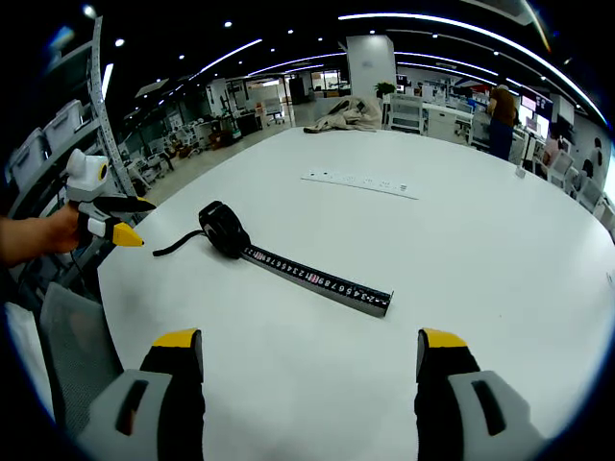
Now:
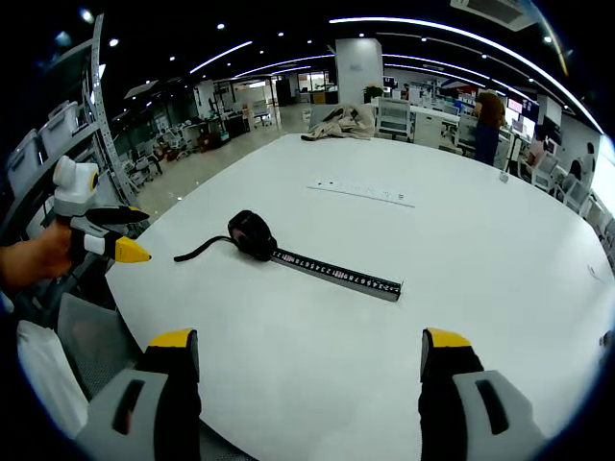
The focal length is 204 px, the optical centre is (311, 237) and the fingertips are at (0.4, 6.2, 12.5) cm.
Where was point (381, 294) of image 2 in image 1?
[364, 306]
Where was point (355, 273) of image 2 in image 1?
[332, 277]
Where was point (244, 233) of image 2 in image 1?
[211, 226]
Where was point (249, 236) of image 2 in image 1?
[216, 229]
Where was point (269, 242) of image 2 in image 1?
[239, 236]
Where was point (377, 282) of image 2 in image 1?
[359, 291]
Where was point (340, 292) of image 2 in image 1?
[317, 298]
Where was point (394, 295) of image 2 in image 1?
[381, 309]
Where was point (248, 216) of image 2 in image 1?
[216, 207]
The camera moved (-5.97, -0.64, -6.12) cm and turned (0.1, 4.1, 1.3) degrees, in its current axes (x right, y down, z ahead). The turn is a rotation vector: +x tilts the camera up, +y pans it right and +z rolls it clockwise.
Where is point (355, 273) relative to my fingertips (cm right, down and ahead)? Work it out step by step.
Match in image 1: (332, 277)
Lens distortion: small
Corrected for the turn = (332, 277) rotated by (-0.1, -4.1, -1.3) degrees = (318, 277)
Shift in x = 318 − 355 = -37 px
Pixels from centre = 318 − 311 = 7 px
Depth = (focal length × move right − pixels from centre × move ahead) / shift = (204 × (-5.97) − 7 × (-6.12)) / (-37) = (-1217.88 − (-42.84)) / (-37) = -1175.04 / (-37) = 31.8 cm
Right of the camera ≈ 7.0 cm
Down from the camera ≈ 5.8 cm
From the fingertips = (right, down, depth) − fingertips = (7.0, 5.8, 31.8) − (0.4, 6.2, 12.5) = (6.6, -0.4, 19.3) cm
Between the fingers? no
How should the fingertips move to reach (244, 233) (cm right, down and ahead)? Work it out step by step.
Match in image 1: (211, 226)
Lens distortion: too large to triangulate
Estimated depth ≈ 34.2 cm
Right of the camera ≈ -11.7 cm
Down from the camera ≈ -0.6 cm
From the fingertips = (right, down, depth) − fingertips = (-11.7, -0.6, 34.2) − (0.4, 6.2, 12.5) = (-12.1, -6.8, 21.7) cm
Between the fingers? no
